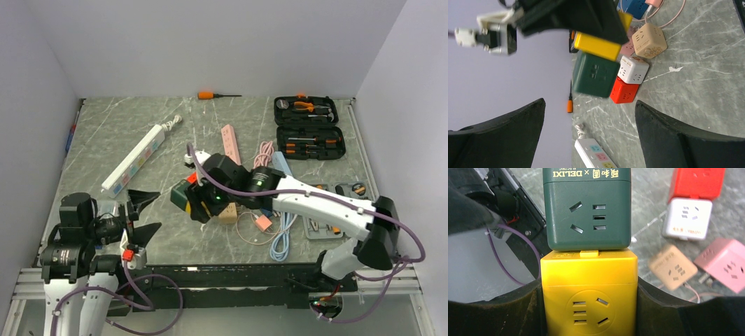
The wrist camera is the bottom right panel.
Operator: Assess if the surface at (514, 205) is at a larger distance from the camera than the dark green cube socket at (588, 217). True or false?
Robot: True.
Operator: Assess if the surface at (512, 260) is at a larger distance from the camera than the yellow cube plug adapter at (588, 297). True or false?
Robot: True.
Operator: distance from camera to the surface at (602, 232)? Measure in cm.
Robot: Approximately 9 centimetres.
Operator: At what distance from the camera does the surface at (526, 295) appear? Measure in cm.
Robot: Approximately 8 centimetres.
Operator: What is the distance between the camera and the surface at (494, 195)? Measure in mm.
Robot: Approximately 284 millimetres.
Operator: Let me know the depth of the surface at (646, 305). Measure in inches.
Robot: Approximately 3 inches.
